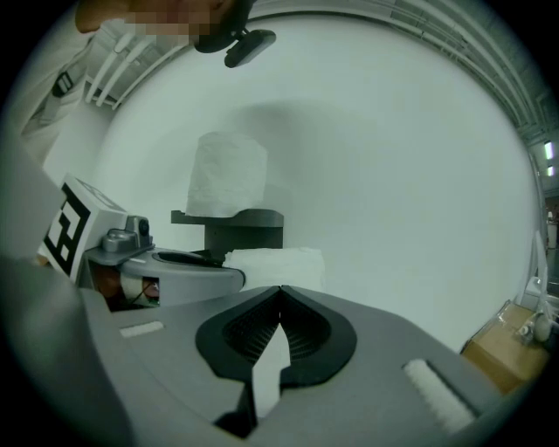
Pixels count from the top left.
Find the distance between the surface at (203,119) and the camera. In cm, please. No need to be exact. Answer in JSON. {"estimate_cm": 28}
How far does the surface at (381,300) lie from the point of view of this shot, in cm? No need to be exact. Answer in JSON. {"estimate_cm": 20}
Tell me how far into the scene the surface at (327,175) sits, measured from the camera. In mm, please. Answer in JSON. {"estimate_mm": 226}
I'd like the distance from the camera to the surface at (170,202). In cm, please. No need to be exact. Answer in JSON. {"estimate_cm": 28}
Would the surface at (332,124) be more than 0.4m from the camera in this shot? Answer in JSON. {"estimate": false}
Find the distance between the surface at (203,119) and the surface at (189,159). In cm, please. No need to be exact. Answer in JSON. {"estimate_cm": 13}
